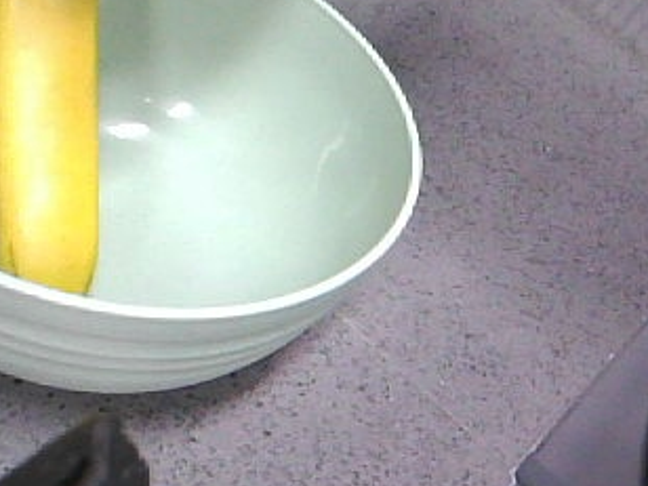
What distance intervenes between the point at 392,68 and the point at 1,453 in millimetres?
312

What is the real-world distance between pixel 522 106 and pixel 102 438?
19.95 inches

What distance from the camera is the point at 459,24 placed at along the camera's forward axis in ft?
2.04

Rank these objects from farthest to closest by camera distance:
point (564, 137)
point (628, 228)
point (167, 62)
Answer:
1. point (564, 137)
2. point (628, 228)
3. point (167, 62)

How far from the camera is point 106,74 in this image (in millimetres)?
427

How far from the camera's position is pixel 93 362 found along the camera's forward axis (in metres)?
0.29

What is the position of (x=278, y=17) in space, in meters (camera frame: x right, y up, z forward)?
(-0.017, 0.088, 0.409)

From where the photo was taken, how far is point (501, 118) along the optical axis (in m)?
0.57

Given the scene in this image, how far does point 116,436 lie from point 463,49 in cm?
52.5

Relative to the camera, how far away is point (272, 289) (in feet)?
1.27

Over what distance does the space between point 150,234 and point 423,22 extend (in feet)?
0.88

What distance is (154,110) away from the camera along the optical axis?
0.43 metres

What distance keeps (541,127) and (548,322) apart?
5.92 inches

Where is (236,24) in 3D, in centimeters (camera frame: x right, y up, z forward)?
(-3.4, 8.7, 41.7)

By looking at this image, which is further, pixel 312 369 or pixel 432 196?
pixel 432 196

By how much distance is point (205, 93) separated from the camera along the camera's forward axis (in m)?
0.43

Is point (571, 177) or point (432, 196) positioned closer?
point (432, 196)

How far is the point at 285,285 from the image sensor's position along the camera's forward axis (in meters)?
0.38

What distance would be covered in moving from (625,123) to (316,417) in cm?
31.7

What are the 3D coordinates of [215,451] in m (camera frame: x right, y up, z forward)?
(-0.038, -0.073, 0.365)

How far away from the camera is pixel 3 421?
0.35 meters

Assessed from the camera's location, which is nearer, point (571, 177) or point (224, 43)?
point (224, 43)

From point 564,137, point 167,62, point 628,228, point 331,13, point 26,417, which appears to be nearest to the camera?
point 26,417
